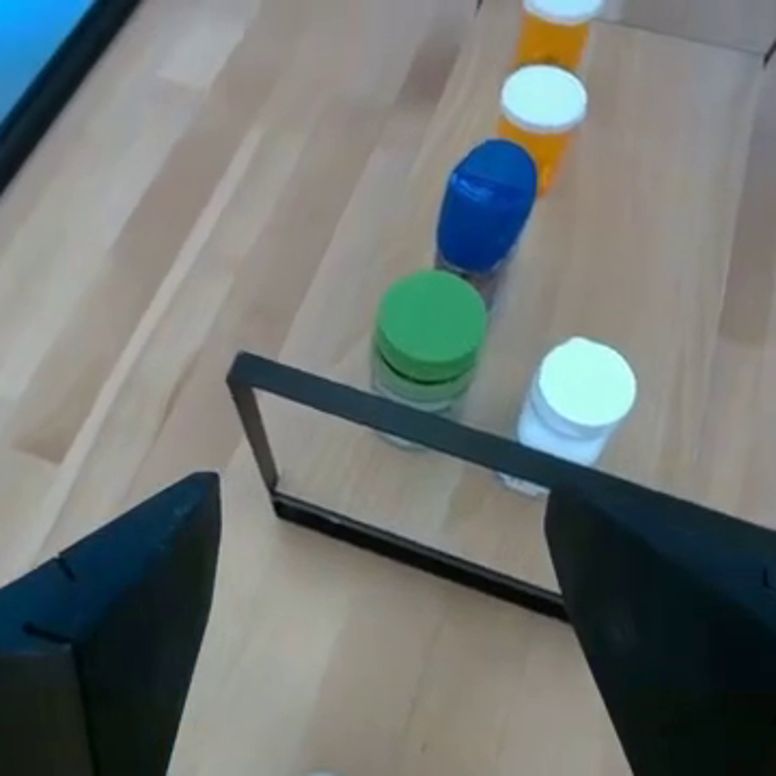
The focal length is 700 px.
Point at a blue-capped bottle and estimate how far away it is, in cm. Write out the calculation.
Position in the image: (492, 184)
Edge pixels: (442, 201), (520, 231)
Size in the image = √((520 - 442)² + (231 - 201)²) = 84 px
Physical size ≈ 3.9 cm
Depth = focal length × physical size / size in the image = 700 × 3.9 / 84 = 32.5 cm
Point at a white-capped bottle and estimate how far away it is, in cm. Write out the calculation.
Position in the image: (583, 391)
Edge pixels: (532, 381), (623, 420)
Size in the image = √((623 - 532)² + (420 - 381)²) = 99 px
Physical size ≈ 3.8 cm
Depth = focal length × physical size / size in the image = 700 × 3.8 / 99 = 26.9 cm
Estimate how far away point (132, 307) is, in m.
0.459
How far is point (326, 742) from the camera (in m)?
0.345
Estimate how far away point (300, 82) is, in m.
0.543
